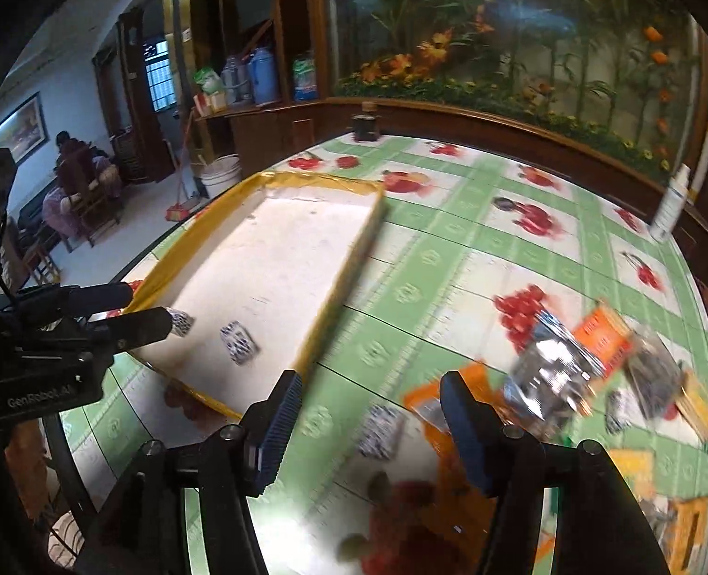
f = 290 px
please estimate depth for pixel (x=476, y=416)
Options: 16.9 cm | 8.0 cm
8.0 cm
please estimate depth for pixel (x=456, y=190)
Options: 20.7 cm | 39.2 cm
39.2 cm
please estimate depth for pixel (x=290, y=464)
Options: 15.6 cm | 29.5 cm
15.6 cm
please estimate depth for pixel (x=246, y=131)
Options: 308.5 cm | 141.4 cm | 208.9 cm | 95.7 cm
141.4 cm
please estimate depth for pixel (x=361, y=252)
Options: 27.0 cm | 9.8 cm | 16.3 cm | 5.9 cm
27.0 cm
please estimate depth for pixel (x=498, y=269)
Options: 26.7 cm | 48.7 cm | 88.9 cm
26.7 cm
